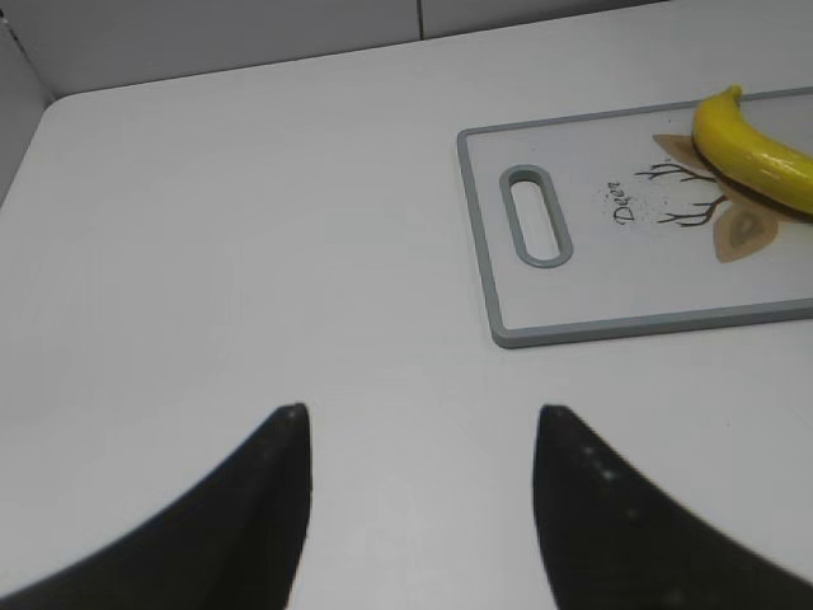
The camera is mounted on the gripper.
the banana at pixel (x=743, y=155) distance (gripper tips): 42 centimetres.
